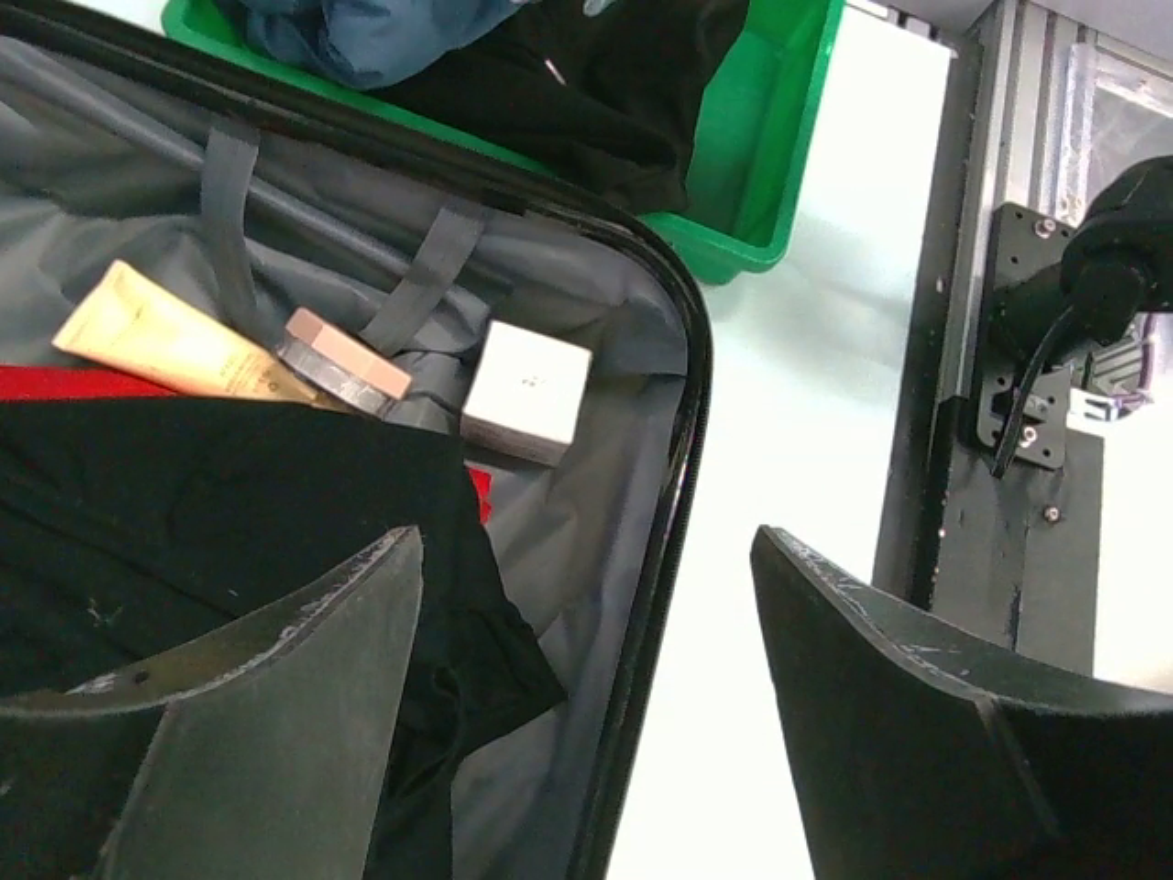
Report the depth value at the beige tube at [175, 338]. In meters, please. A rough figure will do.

around 0.36 meters

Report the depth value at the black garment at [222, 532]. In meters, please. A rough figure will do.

around 0.32 meters

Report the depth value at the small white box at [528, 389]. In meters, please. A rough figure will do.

around 0.38 meters

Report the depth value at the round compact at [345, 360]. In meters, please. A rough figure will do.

around 0.34 meters

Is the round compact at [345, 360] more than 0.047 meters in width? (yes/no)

no

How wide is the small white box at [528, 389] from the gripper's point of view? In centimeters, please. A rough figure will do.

around 6 centimeters

